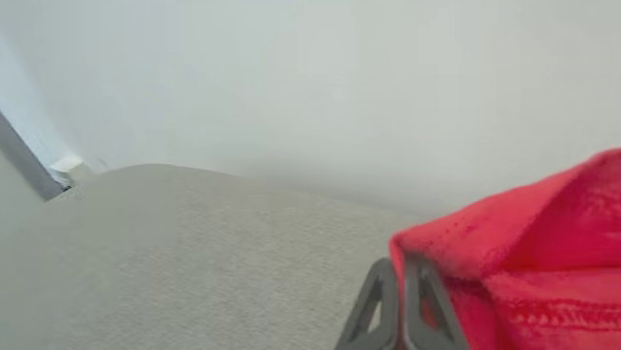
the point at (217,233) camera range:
417 millimetres
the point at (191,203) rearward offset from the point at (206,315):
154 millimetres
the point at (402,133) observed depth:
470 millimetres
